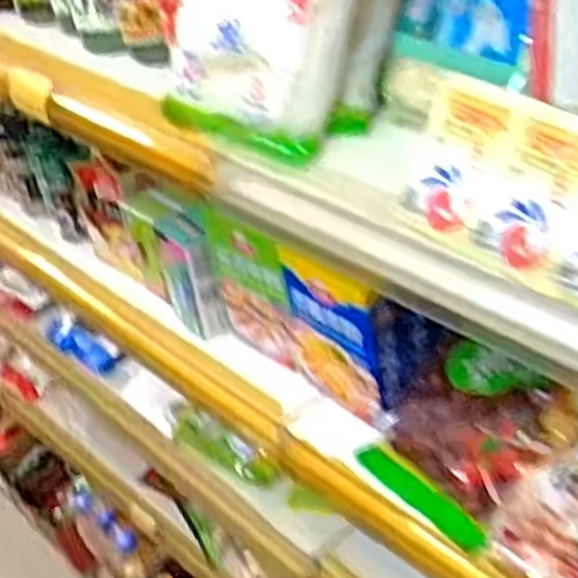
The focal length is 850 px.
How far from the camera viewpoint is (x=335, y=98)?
0.587 meters

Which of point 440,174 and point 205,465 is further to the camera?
point 205,465

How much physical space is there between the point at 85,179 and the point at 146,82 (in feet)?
0.797

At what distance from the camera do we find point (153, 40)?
29.21 inches

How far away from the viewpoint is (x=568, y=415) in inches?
22.22

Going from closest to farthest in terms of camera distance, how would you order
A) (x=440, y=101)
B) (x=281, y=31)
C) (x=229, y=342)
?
(x=440, y=101)
(x=281, y=31)
(x=229, y=342)

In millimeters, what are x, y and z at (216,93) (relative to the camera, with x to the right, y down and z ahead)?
(-47, -132, 594)

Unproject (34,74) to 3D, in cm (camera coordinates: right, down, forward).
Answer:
(-21.5, -18.6, 78.3)

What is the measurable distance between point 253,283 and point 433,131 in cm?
33.3

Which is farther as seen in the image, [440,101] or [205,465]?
[205,465]

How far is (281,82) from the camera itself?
0.563m

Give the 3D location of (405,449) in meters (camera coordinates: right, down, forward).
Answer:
(0.098, 0.134, 0.702)

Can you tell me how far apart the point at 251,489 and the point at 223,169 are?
480mm

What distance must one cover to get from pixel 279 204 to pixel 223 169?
0.171ft

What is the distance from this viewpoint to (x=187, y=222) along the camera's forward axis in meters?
0.845

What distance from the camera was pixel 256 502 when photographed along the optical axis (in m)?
0.955

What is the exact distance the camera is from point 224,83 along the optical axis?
59.0 cm

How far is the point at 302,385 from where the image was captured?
0.822 m

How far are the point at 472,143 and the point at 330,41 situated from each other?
0.148 metres

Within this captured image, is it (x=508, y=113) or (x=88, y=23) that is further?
(x=88, y=23)

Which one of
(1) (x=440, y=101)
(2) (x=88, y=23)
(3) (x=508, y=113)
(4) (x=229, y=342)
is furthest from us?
(4) (x=229, y=342)

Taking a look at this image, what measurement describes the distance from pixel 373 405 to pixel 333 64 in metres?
0.295

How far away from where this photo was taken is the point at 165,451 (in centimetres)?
106.2
